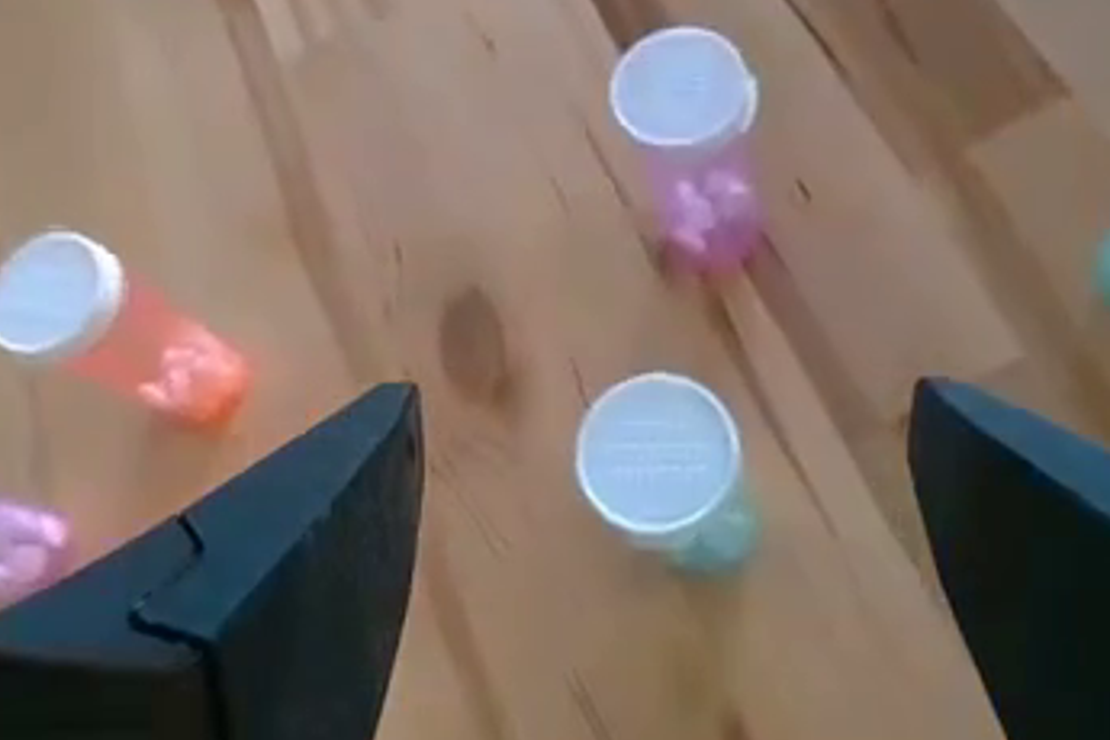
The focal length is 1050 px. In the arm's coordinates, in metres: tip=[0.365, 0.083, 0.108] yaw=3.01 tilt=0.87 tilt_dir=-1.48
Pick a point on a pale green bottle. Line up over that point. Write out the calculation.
Pale green bottle: at (657, 461)
Where the gripper would land: (786, 595)
Error right in the image ≈ -0.014 m
Error up in the image ≈ 0.012 m
Image right, in the arm's axes = (cos(yaw), sin(yaw)) = (cos(3.01), sin(3.01)) = (-0.991, 0.131)
Image up, in the arm's axes = (-sin(yaw), cos(yaw)) = (-0.131, -0.991)
Move = error right × image right + error up × image up = -0.014 × (-0.991, 0.131) + 0.012 × (-0.131, -0.991) = (0.012, -0.014) m
Goal = tip + move = (0.365, 0.083) + (0.012, -0.014) = (0.377, 0.069) m
Distance to move = √(0.012² + (-0.014)²) = 0.018 m
Already lined up (within 0.02 m)? 0.018 < 0.02, so yes
